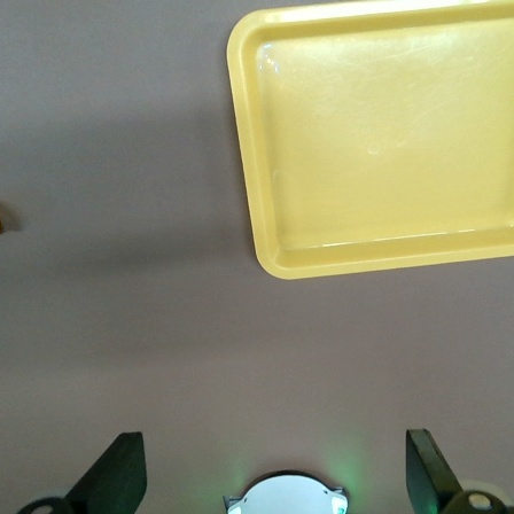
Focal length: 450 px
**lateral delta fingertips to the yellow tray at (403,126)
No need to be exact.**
Right: 11 centimeters

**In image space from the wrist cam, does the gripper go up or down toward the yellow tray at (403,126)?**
Up

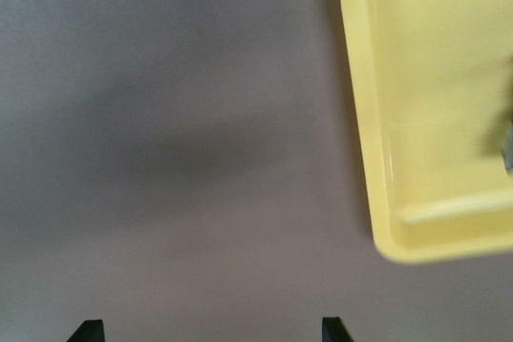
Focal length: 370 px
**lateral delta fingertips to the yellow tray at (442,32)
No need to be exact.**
Right: 14 centimeters

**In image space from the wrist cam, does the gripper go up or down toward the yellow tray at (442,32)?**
Up

